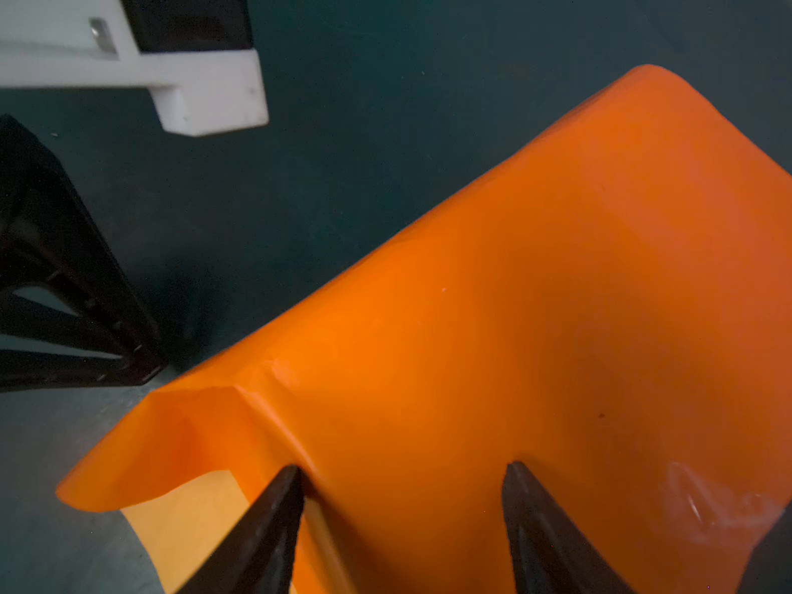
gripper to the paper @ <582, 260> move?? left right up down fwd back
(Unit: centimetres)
7.2 right, then 4.2 up, then 5.7 forward
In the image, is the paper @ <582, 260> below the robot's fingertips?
no
